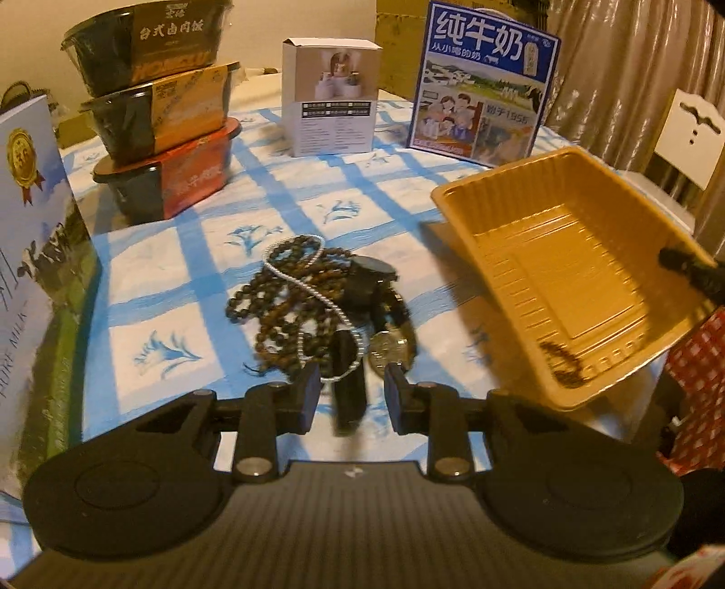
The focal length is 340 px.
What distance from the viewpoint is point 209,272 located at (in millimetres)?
305

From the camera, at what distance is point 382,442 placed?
20.4 cm

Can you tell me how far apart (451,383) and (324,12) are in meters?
1.362

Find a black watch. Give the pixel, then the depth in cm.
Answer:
[369,276], 28.1 cm

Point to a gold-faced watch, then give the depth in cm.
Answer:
(390, 347), 23.9 cm

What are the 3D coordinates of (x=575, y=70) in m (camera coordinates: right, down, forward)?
(1.223, -1.198, 1.266)

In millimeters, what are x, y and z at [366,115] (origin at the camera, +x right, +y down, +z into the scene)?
(20, -274, 490)

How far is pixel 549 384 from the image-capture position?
183 millimetres

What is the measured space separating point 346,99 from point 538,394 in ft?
1.530

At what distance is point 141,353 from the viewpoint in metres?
0.231

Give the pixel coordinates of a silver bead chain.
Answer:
(317, 294)

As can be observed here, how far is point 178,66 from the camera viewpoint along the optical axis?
0.269 meters

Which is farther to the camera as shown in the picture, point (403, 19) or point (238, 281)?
point (403, 19)

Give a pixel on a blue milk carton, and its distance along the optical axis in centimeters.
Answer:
[483,86], 46.5 centimeters

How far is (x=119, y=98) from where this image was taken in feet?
0.771

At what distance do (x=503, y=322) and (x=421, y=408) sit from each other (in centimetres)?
22.5

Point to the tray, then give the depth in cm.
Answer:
(566, 272), 30.1 cm

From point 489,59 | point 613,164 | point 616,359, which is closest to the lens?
point 616,359

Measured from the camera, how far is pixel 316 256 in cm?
30.8

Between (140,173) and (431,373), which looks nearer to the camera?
(431,373)

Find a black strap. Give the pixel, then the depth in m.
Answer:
(349,389), 0.216 m

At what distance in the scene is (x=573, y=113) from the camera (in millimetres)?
1430

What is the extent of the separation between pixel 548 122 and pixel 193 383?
2158 mm
